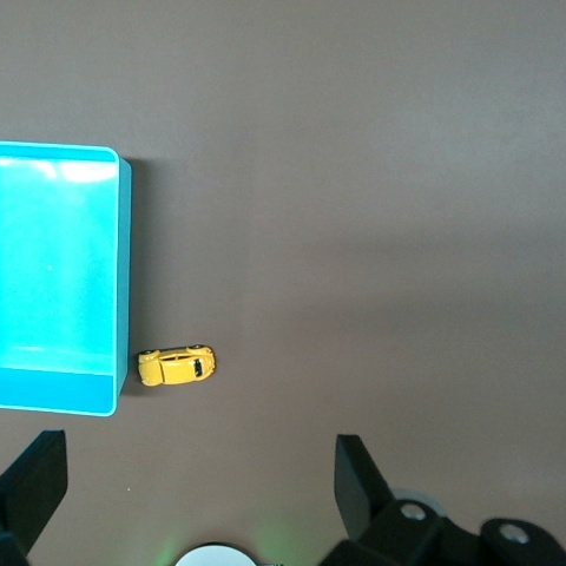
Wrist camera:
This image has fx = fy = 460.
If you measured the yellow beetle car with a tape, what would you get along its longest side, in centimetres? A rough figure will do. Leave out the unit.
10

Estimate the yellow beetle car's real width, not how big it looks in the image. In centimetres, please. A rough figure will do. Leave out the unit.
5

